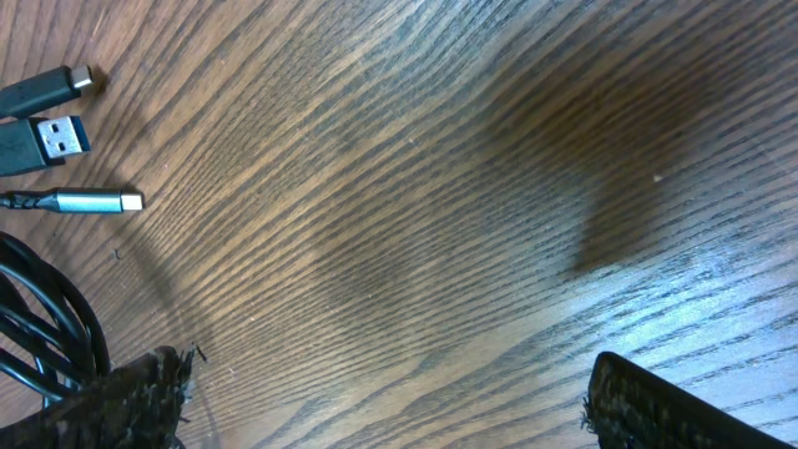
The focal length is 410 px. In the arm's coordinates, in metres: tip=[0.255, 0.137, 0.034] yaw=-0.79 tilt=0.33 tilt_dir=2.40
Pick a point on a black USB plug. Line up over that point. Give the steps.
Black USB plug: pixel (40, 141)
Where the gripper would land: (440, 274)
Gap right in the image ≈ -0.163 m
Gap up in the image ≈ 0.032 m
Image right, in the arm's axes = (cos(yaw), sin(yaw)) = (cos(-0.79), sin(-0.79)) = (0.704, -0.710)
Image up, in the arm's axes = (-sin(yaw), cos(yaw)) = (0.710, 0.704)
Move = gap right × image right + gap up × image up = -0.163 × (0.704, -0.710) + 0.032 × (0.710, 0.704) = (-0.092, 0.138) m
Target = tip + move = (0.255, 0.137) + (-0.092, 0.138) = (0.163, 0.275) m
Distance to move = √((-0.092)² + 0.138²) = 0.166 m
Lined up to begin with (within 0.02 m)? 0.166 ≥ 0.02, so no
